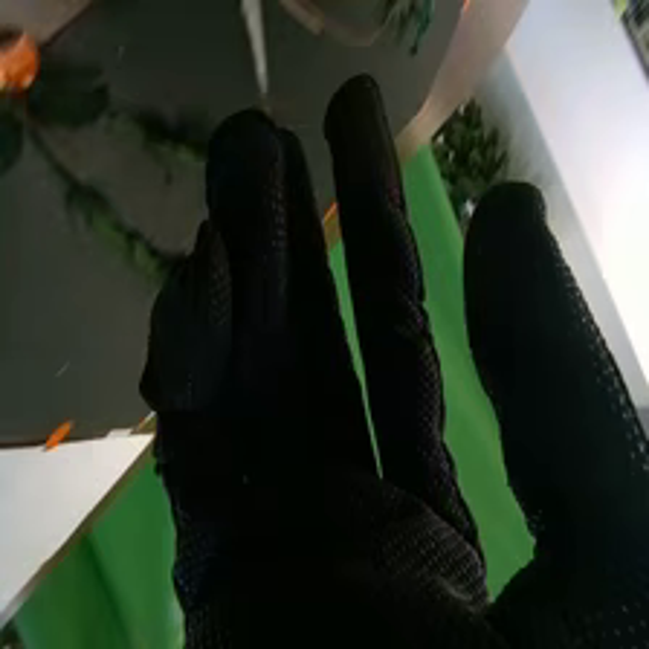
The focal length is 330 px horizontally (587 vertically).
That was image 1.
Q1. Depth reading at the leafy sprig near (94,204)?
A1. 5.7 in

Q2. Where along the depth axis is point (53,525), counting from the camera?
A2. 14.1 in

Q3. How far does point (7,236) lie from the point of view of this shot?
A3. 5.1 in

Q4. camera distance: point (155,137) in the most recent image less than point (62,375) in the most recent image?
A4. yes

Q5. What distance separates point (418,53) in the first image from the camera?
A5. 12.0 in

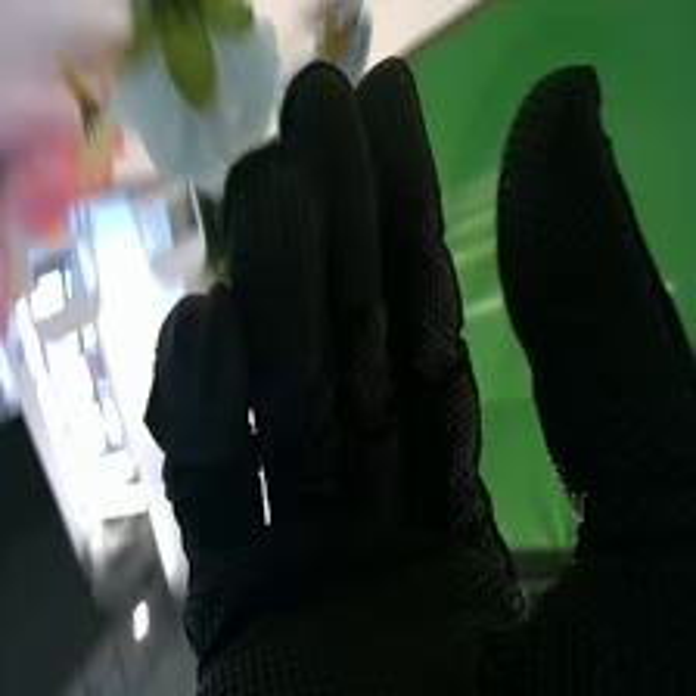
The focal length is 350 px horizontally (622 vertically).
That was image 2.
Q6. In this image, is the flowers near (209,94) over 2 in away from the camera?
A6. yes

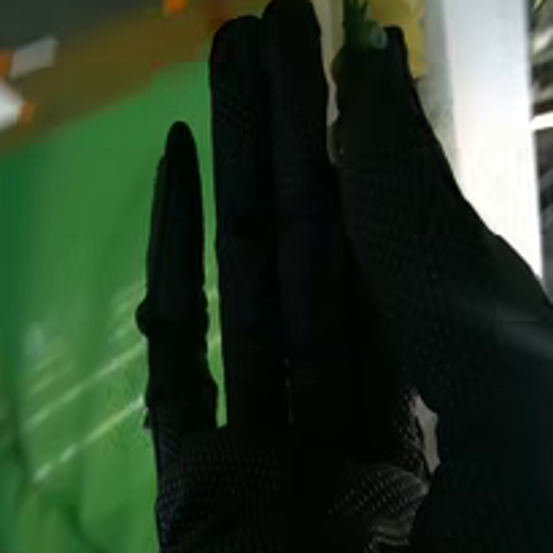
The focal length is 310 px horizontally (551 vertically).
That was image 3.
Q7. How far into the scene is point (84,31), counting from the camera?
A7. 8.7 in

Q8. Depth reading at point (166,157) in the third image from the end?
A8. 6.2 in

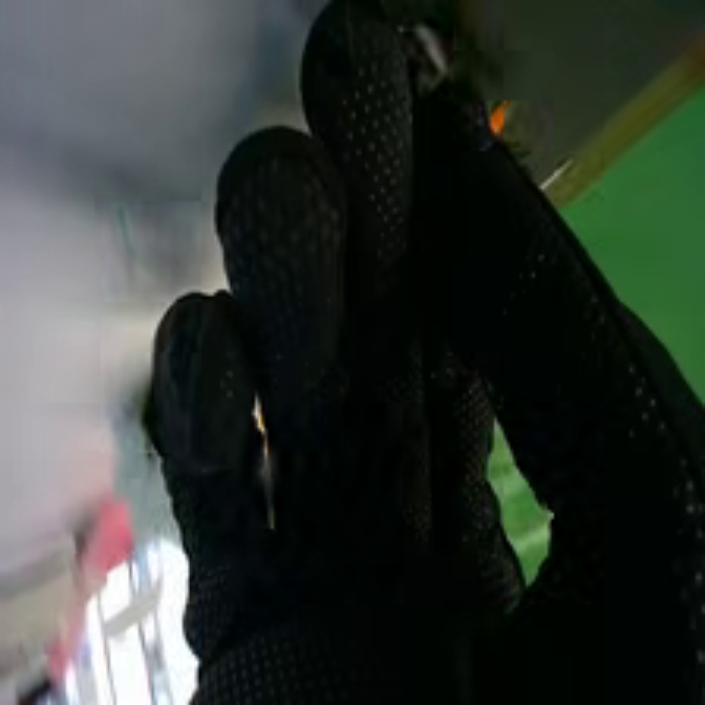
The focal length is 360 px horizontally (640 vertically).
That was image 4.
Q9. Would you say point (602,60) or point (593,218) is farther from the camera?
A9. point (593,218)

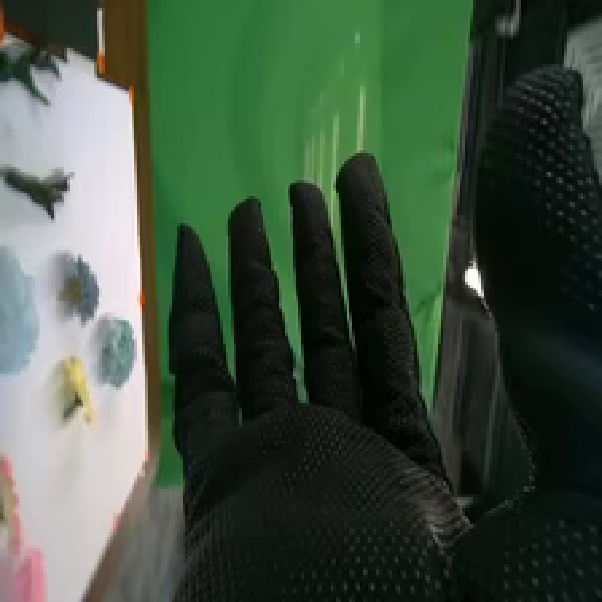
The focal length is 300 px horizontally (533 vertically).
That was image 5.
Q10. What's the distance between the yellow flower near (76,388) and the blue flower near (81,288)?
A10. 2.2 in

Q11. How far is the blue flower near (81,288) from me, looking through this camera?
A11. 11.4 in

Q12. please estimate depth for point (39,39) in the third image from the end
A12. 7.9 in

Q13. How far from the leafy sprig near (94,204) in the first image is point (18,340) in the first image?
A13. 2.6 in

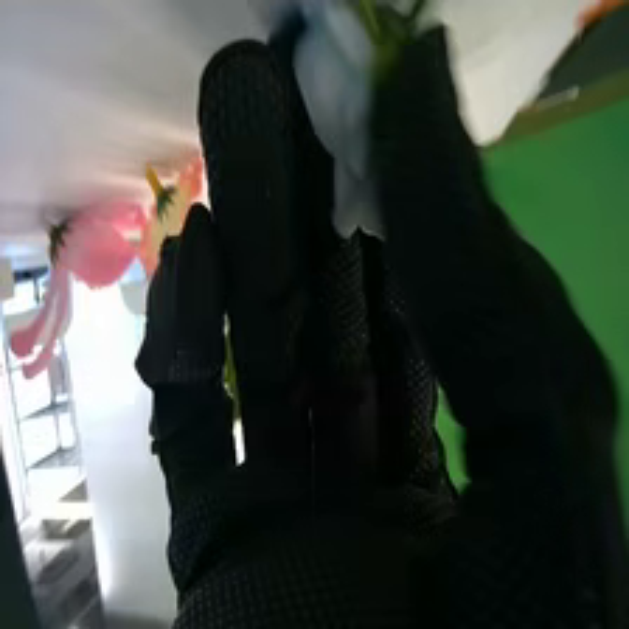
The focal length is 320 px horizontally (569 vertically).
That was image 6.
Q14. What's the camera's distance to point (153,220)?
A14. 5.8 in

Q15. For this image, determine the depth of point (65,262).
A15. 6.5 in

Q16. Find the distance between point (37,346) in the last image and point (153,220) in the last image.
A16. 3.0 in

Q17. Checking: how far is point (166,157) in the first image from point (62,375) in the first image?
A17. 4.8 in

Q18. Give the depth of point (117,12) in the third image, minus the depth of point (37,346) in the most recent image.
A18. 2.4 in

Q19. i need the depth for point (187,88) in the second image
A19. 4.1 in

